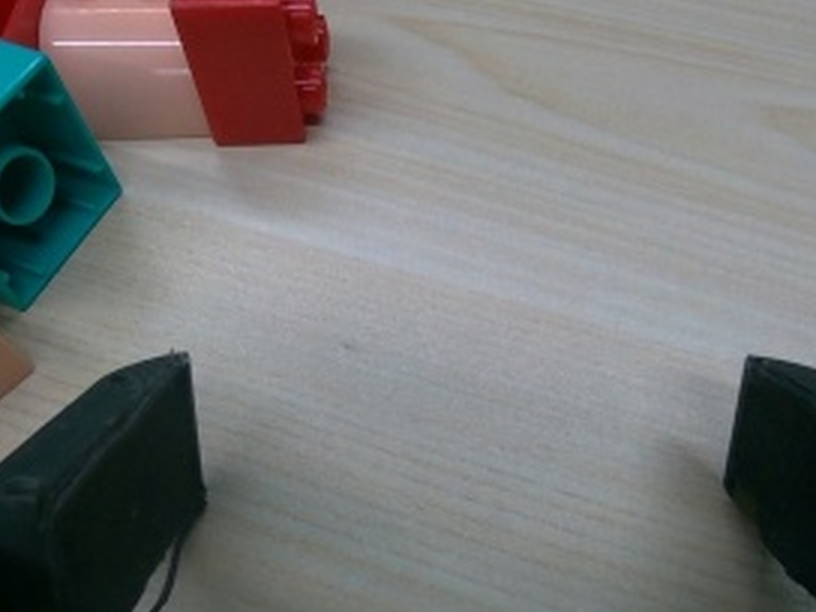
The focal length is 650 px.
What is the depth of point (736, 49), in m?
0.152
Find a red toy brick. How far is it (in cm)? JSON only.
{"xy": [250, 25], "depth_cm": 11.3}
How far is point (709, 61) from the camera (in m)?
0.150
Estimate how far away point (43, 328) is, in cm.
11.6
